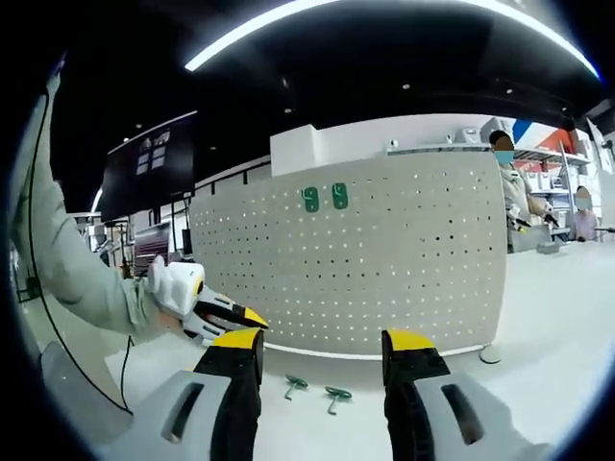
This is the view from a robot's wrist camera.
Can you tell if the board at pixel [461, 221] is more than 0.5 meters away from the camera?
a. Yes b. No
b. No
What's farther from the viewpoint: pixel [450, 108] or pixel [419, 198]?
a. pixel [419, 198] b. pixel [450, 108]
b. pixel [450, 108]
Find out if pixel [342, 360] is farther than 0.15 meters from the camera
a. Yes b. No
a. Yes
How far is pixel [264, 178] from me, looking through this camera?
a. 3.646 meters b. 1.987 meters
a. 3.646 meters
In terms of depth, which comes first from the camera: pixel [418, 195] or pixel [332, 279]?
a. pixel [332, 279] b. pixel [418, 195]
b. pixel [418, 195]
From this vantage point, how far off is pixel [351, 188]?
a. 0.326 meters b. 0.208 meters c. 0.510 meters
a. 0.326 meters
From pixel [342, 360], how far is the board at pixel [461, 221]?
a. 0.118 meters b. 0.199 meters c. 0.070 meters d. 0.335 meters
d. 0.335 meters
